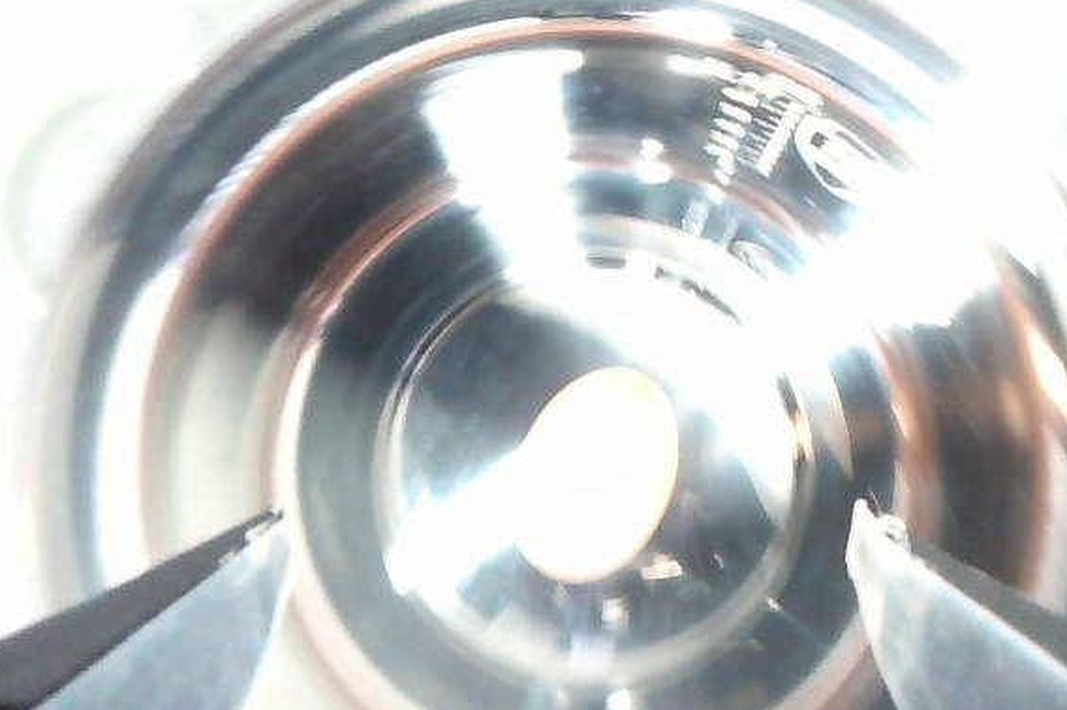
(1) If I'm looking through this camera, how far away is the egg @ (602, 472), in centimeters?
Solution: 28 centimeters.
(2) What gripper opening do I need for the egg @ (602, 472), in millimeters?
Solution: 53 millimeters.
